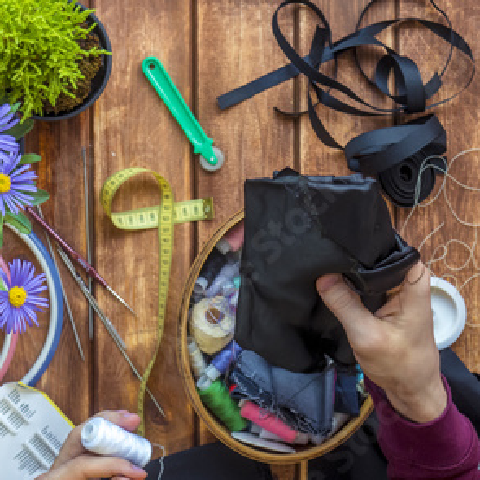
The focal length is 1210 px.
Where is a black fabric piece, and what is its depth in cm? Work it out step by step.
Position in the image: (309, 253)
Edge pixels: (272, 363), (345, 176)
Apparent span = sqrt((345 - 272)^2 + (363 - 176)^2) = 201 px
True span ≈ 14.9 cm
Depth = focal length * true span / apparent span = 1210 * 14.9 / 201 = 89.7 cm
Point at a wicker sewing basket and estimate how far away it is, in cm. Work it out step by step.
Position in the image: (212, 417)
Edge pixels: (186, 283), (296, 462)
Apparent span = sqrt((296 - 186)^2 + (462 - 283)^2) = 210 px
True span ≈ 18.1 cm
Depth = focal length * true span / apparent span = 1210 * 18.1 / 210 = 104.3 cm
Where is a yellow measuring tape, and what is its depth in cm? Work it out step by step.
Position in the image: (163, 223)
Edge pixels: (140, 412), (153, 171)
Apparent span = sqrt((153 - 140)^2 + (412 - 171)^2) = 241 px
True span ≈ 21.7 cm
Depth = focal length * true span / apparent span = 1210 * 21.7 / 241 = 109.0 cm
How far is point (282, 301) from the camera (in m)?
0.930
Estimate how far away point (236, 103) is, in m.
1.091
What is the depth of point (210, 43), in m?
1.091
